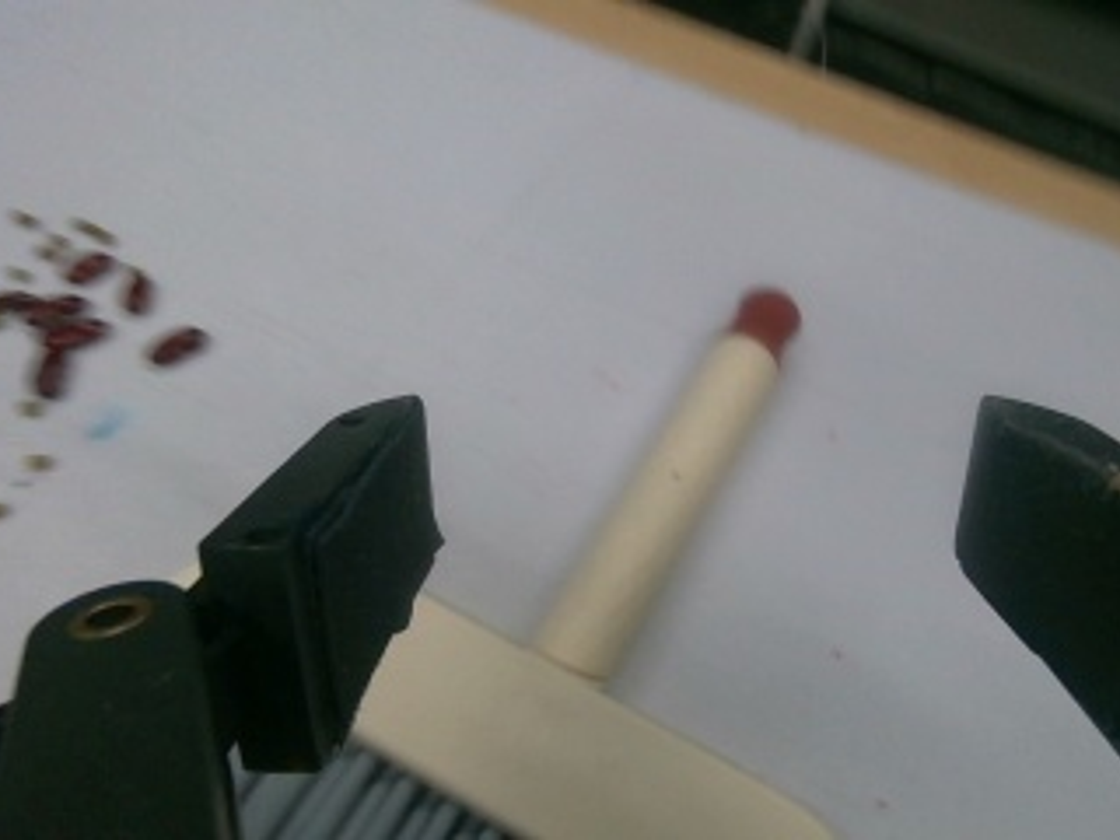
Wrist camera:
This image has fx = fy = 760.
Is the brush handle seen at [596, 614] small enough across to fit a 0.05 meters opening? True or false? True.
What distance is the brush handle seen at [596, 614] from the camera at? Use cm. 19.2
